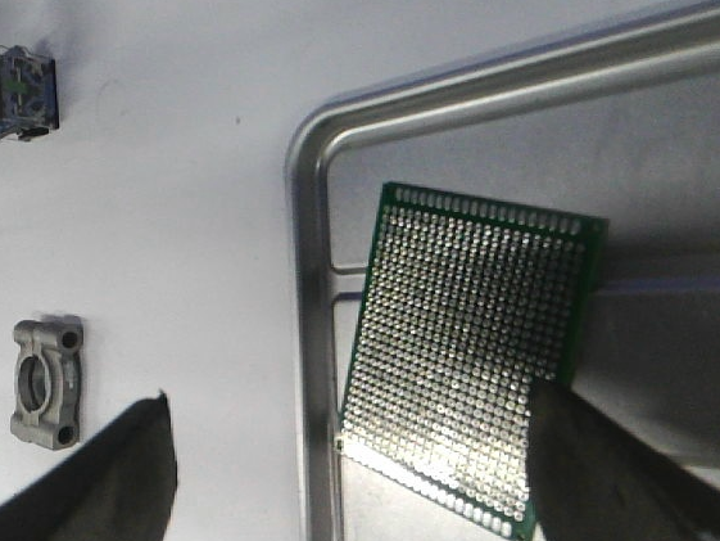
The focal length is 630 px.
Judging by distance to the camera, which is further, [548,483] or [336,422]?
[336,422]

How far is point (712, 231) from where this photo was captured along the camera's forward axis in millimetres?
134

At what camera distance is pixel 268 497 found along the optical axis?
0.21 metres

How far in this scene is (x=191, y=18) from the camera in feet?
0.76

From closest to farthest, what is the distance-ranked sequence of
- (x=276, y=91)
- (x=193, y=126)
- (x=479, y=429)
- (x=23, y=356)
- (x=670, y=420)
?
(x=670, y=420), (x=479, y=429), (x=276, y=91), (x=193, y=126), (x=23, y=356)

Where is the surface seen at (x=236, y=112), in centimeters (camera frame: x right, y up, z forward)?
(-4.3, 5.5, 21.7)

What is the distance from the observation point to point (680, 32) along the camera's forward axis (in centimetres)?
13.4

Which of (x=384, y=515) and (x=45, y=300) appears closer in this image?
(x=384, y=515)

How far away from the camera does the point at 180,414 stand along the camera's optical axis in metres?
0.23

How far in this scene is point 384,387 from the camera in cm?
17.8

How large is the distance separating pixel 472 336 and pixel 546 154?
4.7 centimetres

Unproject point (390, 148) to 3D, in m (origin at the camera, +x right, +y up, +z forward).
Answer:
(0.009, 0.034, 0.178)

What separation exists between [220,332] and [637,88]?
150mm

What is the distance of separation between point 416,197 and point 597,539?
0.327ft

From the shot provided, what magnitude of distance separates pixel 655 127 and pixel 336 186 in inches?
3.40

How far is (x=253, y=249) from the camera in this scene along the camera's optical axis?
0.698ft

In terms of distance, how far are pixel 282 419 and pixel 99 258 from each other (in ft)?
0.38

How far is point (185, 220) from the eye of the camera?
0.23 m

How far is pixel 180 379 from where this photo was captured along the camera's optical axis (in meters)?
0.23

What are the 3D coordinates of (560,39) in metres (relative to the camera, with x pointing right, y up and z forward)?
(0.047, 0.054, 0.151)

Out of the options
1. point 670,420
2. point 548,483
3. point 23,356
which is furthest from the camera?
point 23,356

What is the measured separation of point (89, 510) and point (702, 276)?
0.12 m

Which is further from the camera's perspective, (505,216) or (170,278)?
(170,278)
